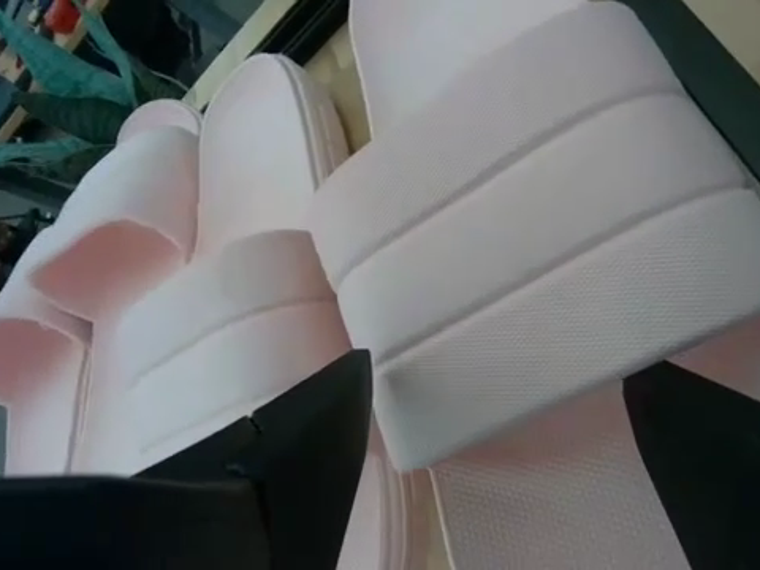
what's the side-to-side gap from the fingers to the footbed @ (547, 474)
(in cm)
right: 1.2 centimetres
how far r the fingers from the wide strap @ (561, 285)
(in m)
0.024 metres
